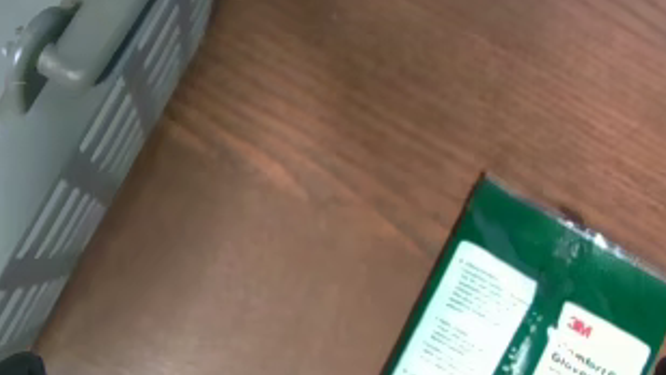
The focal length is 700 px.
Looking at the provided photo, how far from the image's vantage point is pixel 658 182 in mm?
441

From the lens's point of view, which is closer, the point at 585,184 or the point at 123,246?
the point at 123,246

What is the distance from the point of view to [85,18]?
5.29 inches

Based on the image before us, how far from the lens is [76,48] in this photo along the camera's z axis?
132mm

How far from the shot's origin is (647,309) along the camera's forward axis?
0.416m

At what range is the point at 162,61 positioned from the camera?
280mm

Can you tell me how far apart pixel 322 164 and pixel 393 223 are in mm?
54

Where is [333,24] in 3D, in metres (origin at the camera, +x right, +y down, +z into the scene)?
(0.000, -0.100, 0.426)

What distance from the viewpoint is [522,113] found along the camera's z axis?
17.13 inches

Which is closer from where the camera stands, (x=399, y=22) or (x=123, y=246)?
(x=123, y=246)

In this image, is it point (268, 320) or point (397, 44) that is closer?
point (268, 320)

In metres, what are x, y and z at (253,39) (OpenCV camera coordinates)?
(-0.048, -0.089, 0.418)

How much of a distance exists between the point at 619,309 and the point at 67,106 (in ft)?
1.200

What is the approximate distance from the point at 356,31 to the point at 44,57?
1.030 ft

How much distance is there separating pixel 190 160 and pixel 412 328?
158mm

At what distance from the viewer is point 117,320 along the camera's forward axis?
38.6 cm

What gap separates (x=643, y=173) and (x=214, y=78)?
0.274m

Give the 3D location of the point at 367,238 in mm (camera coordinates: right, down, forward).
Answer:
(20, 29, 411)

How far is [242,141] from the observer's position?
0.409 metres

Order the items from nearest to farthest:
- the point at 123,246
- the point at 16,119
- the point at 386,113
1. the point at 16,119
2. the point at 123,246
3. the point at 386,113

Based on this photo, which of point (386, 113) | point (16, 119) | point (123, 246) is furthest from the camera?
point (386, 113)

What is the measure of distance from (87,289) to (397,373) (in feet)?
0.577

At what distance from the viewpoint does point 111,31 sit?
13.5cm
